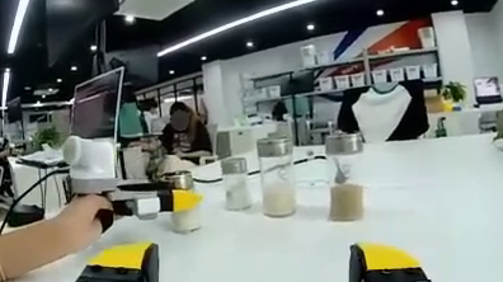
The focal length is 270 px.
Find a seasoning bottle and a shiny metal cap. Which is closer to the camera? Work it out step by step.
Seasoning bottle: at (274, 151), depth: about 39.8 cm
Shiny metal cap: at (339, 142), depth: about 34.7 cm
Comparison: 34.7 < 39.8
Answer: shiny metal cap
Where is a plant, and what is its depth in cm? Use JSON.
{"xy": [455, 89], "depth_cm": 242.6}
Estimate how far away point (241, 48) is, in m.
5.691
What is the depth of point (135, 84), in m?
1.934
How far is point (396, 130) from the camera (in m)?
1.021
